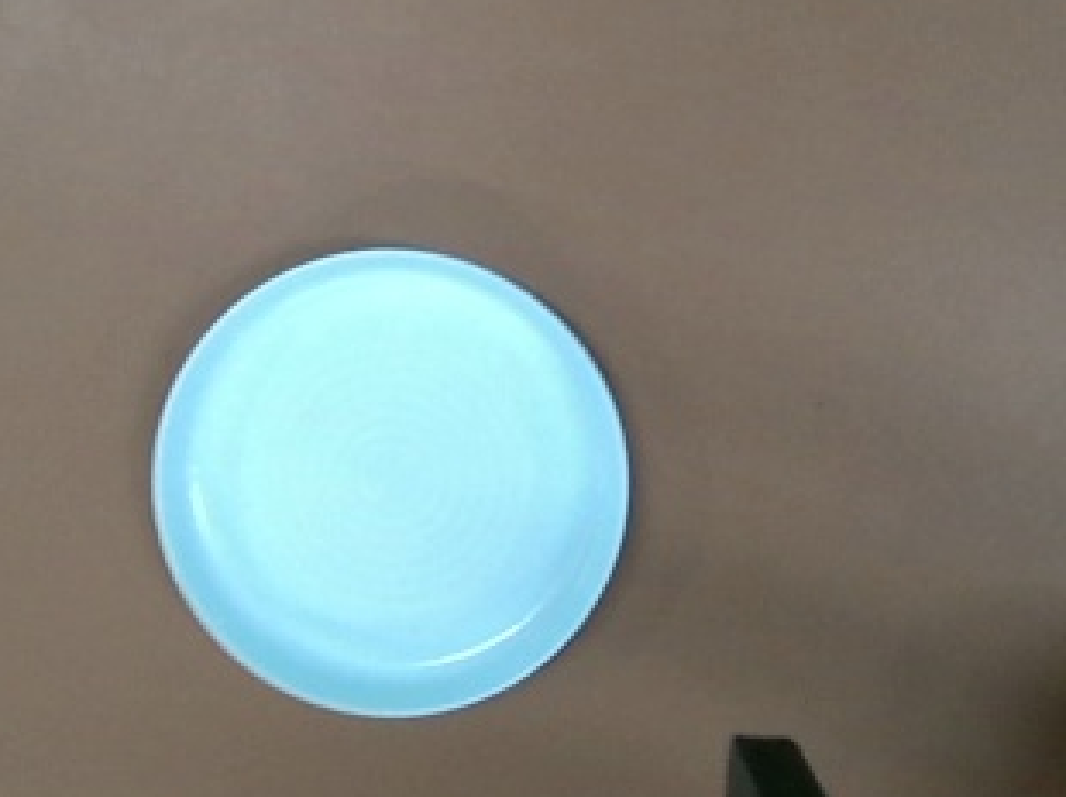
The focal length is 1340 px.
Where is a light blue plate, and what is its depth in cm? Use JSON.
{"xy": [393, 448], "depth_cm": 53.3}
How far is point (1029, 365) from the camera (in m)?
0.521
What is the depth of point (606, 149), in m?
0.524
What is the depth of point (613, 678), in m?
0.540
